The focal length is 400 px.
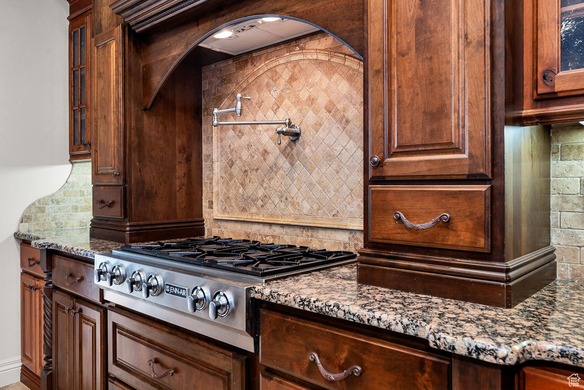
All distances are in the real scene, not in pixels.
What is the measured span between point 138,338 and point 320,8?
1.60m

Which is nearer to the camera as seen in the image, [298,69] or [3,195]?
[298,69]

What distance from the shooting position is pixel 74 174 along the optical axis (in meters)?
3.19

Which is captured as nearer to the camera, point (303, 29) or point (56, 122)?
point (303, 29)

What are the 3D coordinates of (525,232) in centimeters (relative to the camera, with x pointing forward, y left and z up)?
(113, -67, -11)

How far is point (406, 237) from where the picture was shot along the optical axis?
1.16 meters

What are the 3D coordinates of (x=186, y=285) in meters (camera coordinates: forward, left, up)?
(1.49, 0.40, -0.34)

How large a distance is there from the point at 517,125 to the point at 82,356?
7.50 ft

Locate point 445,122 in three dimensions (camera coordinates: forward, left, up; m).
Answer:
(1.08, -0.42, 0.20)

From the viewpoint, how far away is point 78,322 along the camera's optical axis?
84.9 inches

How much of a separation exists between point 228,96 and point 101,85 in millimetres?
791

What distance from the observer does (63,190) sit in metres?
3.10

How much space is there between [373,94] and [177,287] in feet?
3.30

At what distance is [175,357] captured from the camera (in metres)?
1.59

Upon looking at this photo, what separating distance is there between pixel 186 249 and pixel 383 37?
1284mm

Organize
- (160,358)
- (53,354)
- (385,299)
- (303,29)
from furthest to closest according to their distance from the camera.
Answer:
(53,354) → (303,29) → (160,358) → (385,299)

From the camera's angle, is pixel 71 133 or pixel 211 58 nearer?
pixel 211 58

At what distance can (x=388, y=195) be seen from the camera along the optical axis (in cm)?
120

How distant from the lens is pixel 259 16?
5.72ft

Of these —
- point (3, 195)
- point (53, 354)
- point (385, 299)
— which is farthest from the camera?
point (3, 195)

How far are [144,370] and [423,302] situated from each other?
129 centimetres

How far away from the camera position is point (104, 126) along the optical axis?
2438mm

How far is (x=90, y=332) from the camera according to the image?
2062 mm
